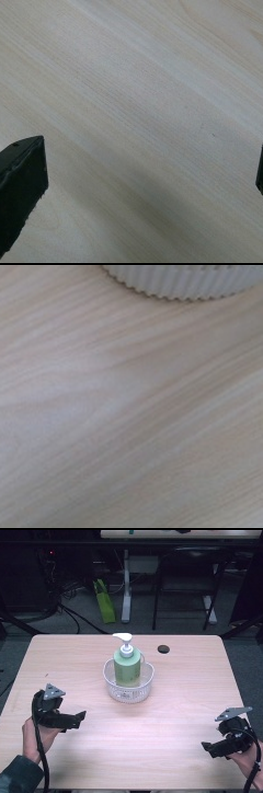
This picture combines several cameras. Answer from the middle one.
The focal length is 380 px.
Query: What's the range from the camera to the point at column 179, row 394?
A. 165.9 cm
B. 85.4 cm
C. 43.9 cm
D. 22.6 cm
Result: D
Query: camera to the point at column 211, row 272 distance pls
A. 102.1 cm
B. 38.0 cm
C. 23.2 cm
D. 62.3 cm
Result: C
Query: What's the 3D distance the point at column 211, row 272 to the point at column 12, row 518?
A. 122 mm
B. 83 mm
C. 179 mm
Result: C
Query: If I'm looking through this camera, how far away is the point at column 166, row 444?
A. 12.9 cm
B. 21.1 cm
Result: B
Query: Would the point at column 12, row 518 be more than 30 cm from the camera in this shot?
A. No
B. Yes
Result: A
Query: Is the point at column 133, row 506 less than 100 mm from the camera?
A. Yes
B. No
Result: B
